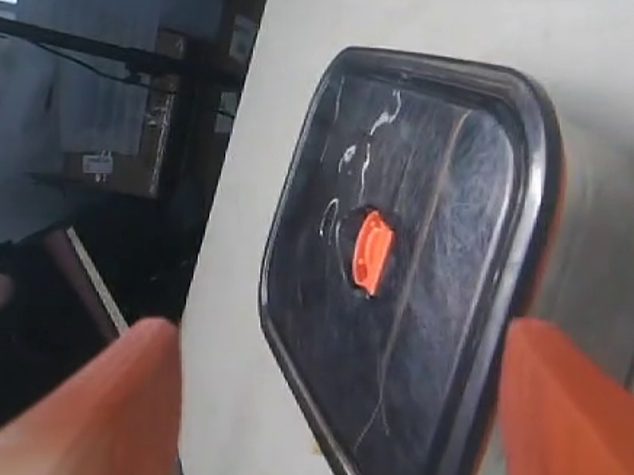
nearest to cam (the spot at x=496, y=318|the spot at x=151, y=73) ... The spot at x=496, y=318.
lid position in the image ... x=447, y=198
